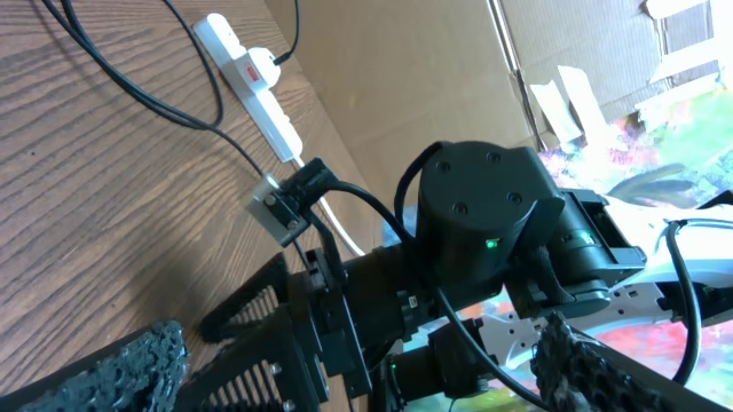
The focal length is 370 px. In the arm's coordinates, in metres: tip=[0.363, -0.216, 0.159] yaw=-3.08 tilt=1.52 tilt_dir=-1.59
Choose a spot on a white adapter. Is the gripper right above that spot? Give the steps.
White adapter: pixel (247, 68)
Where the gripper would land: below the image
Error right in the image ≈ -0.056 m
Error up in the image ≈ 0.409 m
Image right, in the arm's axes = (cos(yaw), sin(yaw)) = (cos(-3.08), sin(-3.08)) = (-0.998, -0.062)
Image up, in the arm's axes = (-sin(yaw), cos(yaw)) = (0.062, -0.998)
Move = error right × image right + error up × image up = -0.056 × (-0.998, -0.062) + 0.409 × (0.062, -0.998) = (0.081, -0.405) m
Goal = tip + move = (0.363, -0.216) + (0.081, -0.405) = (0.444, -0.621) m
Distance to move = √(0.081² + (-0.405)²) = 0.413 m
Lined up (within 0.02 m)? 0.413 ≥ 0.02, so no
